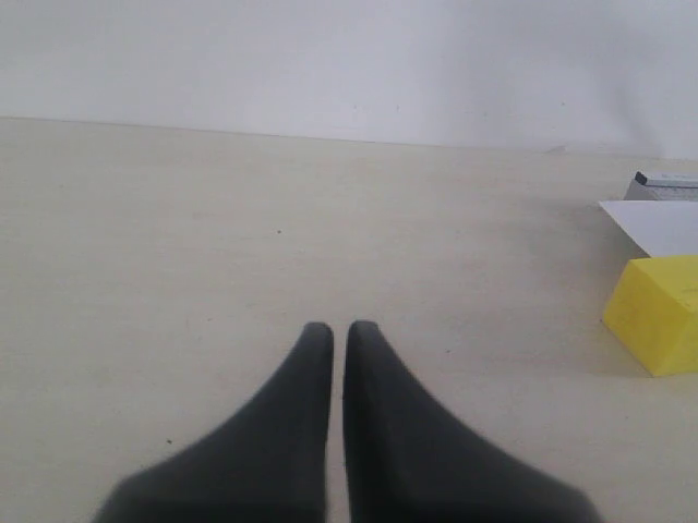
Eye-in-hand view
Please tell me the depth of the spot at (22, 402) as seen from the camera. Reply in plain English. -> It's roughly 31.7 centimetres from the lens.
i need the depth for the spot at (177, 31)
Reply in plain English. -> Roughly 60.6 centimetres.
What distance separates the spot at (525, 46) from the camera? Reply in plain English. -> The spot at (525, 46) sits about 63.8 centimetres away.
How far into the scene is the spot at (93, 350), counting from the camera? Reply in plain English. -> That's 35.6 centimetres.
